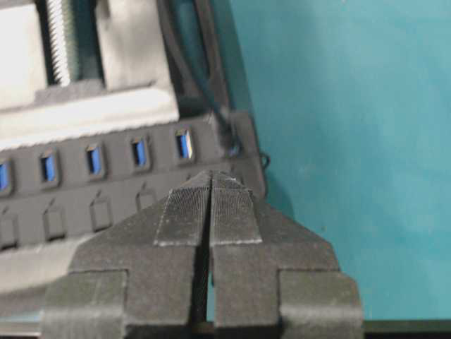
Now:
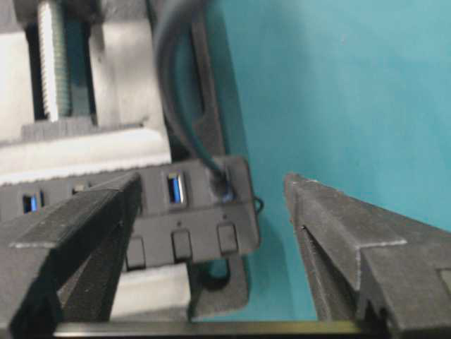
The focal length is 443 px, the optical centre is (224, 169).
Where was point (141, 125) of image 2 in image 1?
[149, 85]
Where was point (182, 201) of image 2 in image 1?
[190, 156]
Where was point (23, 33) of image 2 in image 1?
[33, 5]
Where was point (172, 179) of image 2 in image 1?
[180, 136]
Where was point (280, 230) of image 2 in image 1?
[288, 188]
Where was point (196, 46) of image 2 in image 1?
[200, 11]
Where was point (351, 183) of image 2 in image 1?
[356, 140]
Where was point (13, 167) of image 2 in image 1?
[28, 129]
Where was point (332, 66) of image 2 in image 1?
[335, 27]
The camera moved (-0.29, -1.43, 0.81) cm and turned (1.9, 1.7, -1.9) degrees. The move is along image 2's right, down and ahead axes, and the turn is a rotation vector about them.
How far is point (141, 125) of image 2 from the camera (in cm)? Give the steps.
Same point in image 1: (149, 85)
Lens distortion: small
Corrected for the turn = (149, 85) rotated by (-1.9, -1.7, 1.9) degrees = (138, 97)
Disparity in y = 97 - 125 = -28 px
Pixels from centre = 97 - 169 = -72 px
Depth = (focal length · move down - pixels from centre · move ahead) / disparity = (443 · (-1.43) - (-72) · 0.81) / (-28) = (-633.49 - (-58.32)) / (-28) = -575.17 / (-28) = 20.5 cm
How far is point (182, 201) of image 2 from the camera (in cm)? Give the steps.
Same point in image 1: (190, 156)
Lens distortion: small
Corrected for the turn = (190, 156) rotated by (-1.9, -1.7, 1.9) degrees = (177, 169)
Disparity in y = 169 - 201 = -32 px
Pixels from centre = 169 - 169 = 0 px
Depth = (focal length · move down - pixels from centre · move ahead) / disparity = (443 · (-1.43) - 0 · 0.81) / (-32) = (-633.49 - 0) / (-32) = -633.49 / (-32) = 19.8 cm
